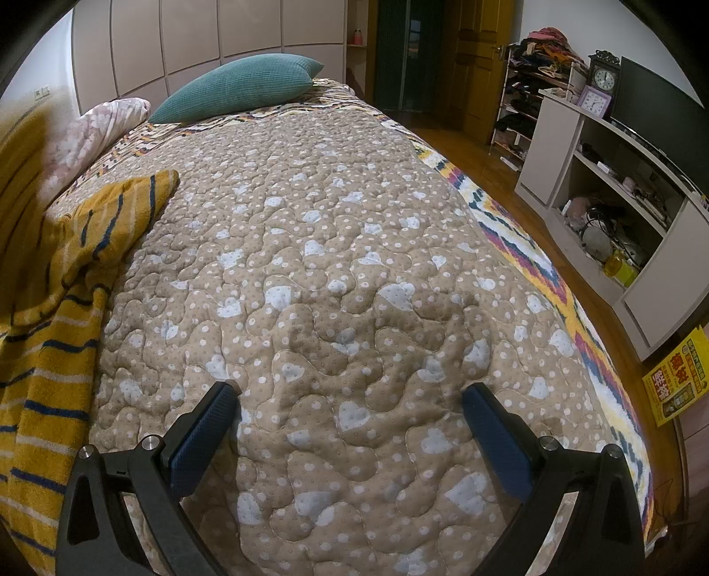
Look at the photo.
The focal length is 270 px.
nearer the camera, the surface at column 436, row 383 or the surface at column 376, row 522: The surface at column 376, row 522
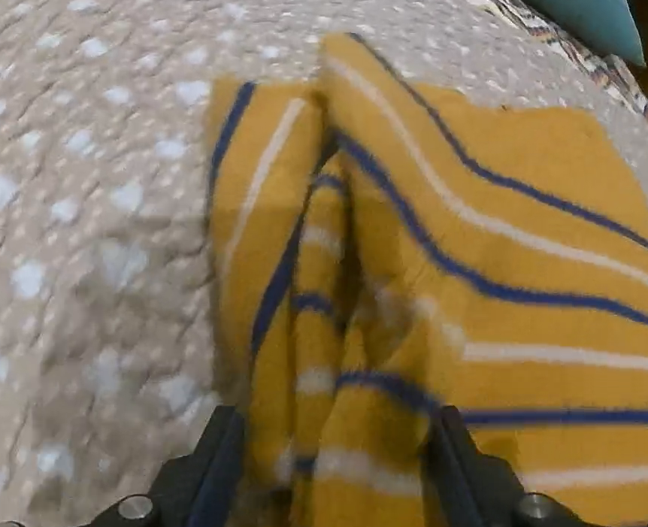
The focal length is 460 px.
nearer the camera, the surface at column 417, row 49 or the surface at column 482, row 394: The surface at column 482, row 394
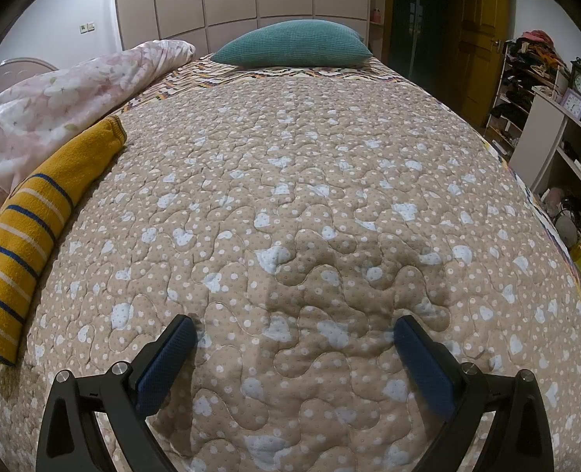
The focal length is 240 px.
nearer the camera, the surface at column 302, row 307 or the surface at column 232, row 212: The surface at column 302, row 307
